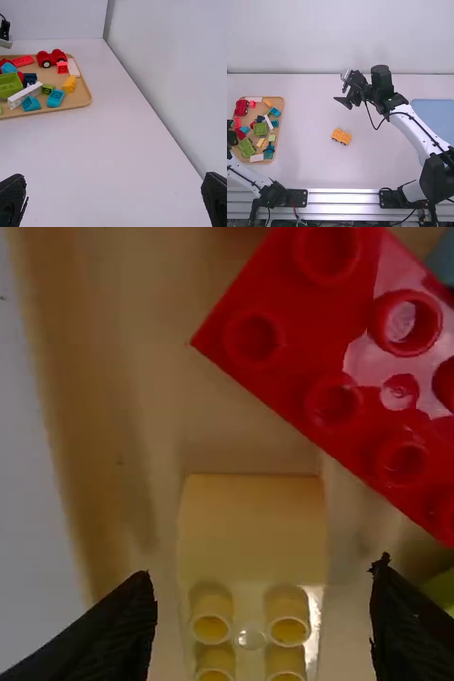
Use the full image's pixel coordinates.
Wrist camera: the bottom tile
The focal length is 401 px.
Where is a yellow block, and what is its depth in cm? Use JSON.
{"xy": [253, 528], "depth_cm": 8.7}
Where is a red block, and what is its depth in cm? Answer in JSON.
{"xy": [375, 370], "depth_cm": 6.7}
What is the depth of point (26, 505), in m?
0.110
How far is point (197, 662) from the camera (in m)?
0.092
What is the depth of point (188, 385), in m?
0.091
